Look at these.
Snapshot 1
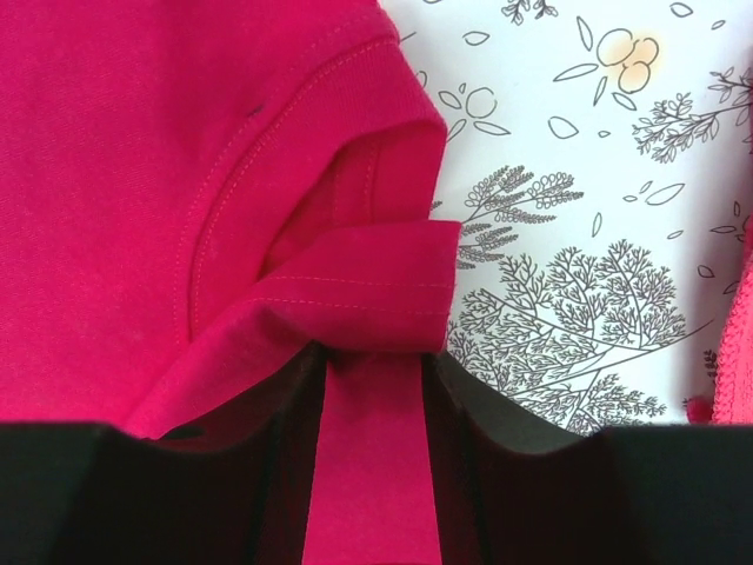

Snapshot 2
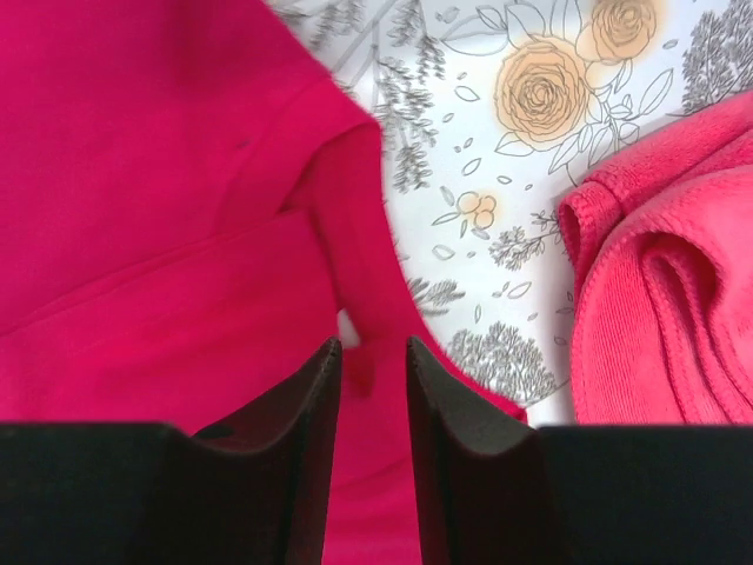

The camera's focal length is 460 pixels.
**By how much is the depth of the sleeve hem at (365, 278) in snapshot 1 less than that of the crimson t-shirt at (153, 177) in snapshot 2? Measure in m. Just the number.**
0.042

